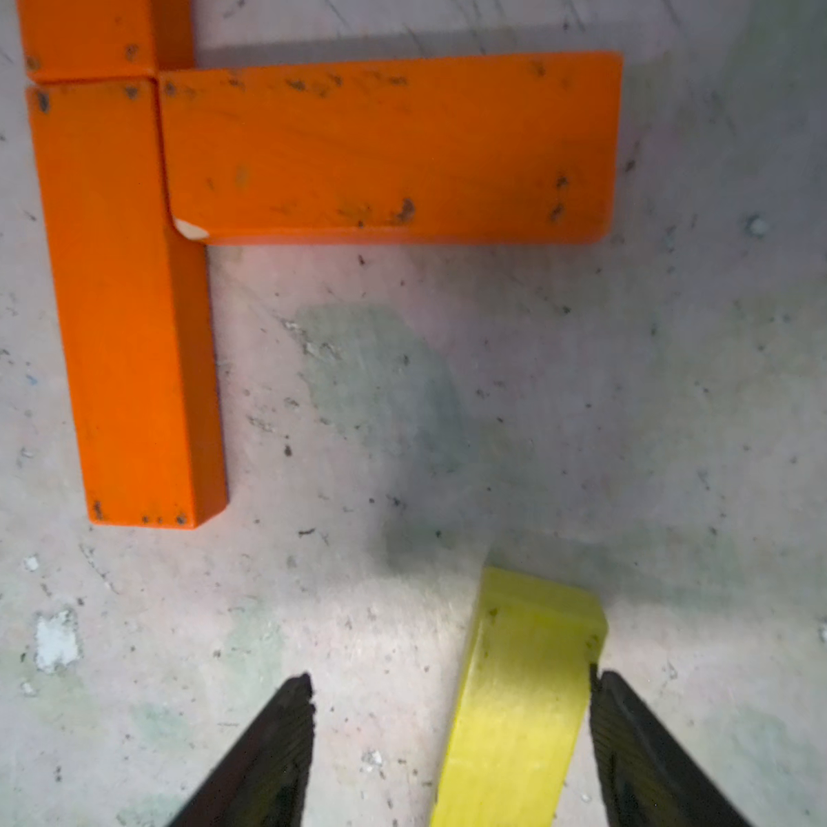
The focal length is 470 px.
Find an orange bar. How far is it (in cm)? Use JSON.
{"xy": [455, 150], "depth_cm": 9.0}
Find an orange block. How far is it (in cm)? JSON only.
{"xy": [83, 38], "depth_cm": 9.5}
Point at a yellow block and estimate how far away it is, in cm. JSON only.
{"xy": [538, 630], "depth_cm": 10.4}
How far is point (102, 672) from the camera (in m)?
0.144
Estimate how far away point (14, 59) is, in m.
0.114
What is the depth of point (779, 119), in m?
0.093
